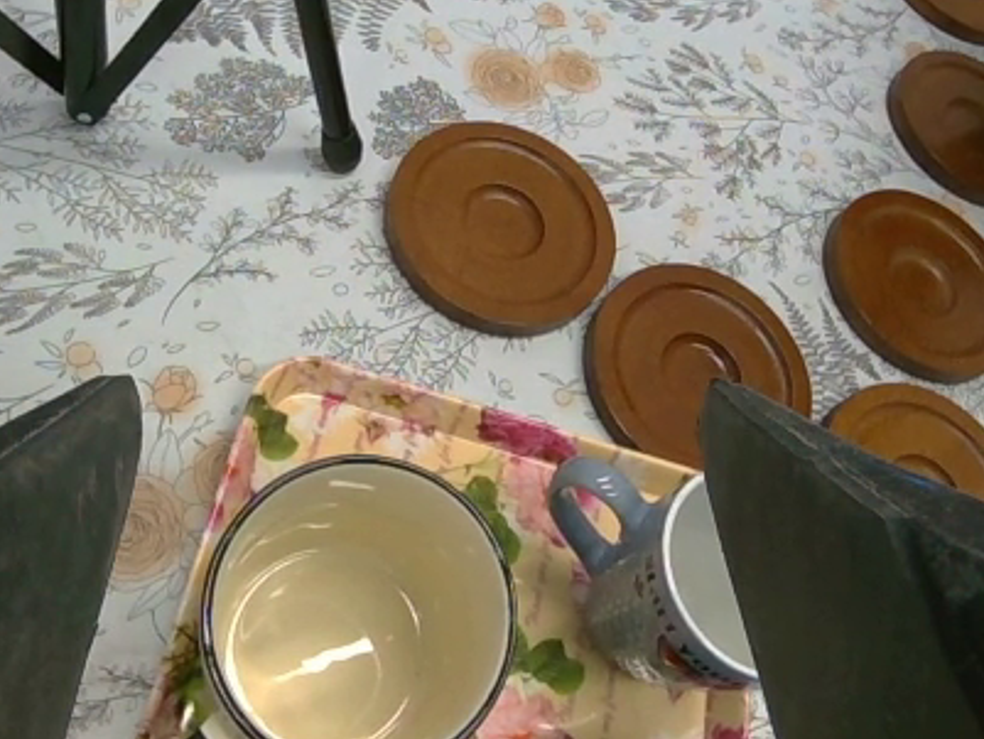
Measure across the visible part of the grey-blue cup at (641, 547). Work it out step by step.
Real span ~ 7.2 cm
Edges: (619, 470), (681, 685)
Span in the image = sqrt((681 - 619)**2 + (685 - 470)**2) = 224 px
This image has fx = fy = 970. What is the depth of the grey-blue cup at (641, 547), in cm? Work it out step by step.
Distance from the camera = focal length * real span / span in the image = 970 * 7.2 / 224 = 31.2 cm
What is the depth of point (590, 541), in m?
0.34
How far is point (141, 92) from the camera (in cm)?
43.8
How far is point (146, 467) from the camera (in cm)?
36.0
